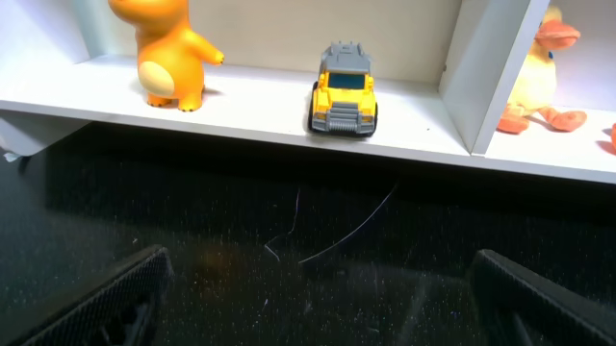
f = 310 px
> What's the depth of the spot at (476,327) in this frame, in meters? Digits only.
0.245
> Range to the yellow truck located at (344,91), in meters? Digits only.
0.273
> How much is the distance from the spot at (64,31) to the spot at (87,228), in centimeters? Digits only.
30.2
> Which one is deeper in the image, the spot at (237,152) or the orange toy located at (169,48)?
spot at (237,152)
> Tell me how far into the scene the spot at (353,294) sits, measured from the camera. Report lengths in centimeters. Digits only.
26.6
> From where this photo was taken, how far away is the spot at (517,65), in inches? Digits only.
9.6
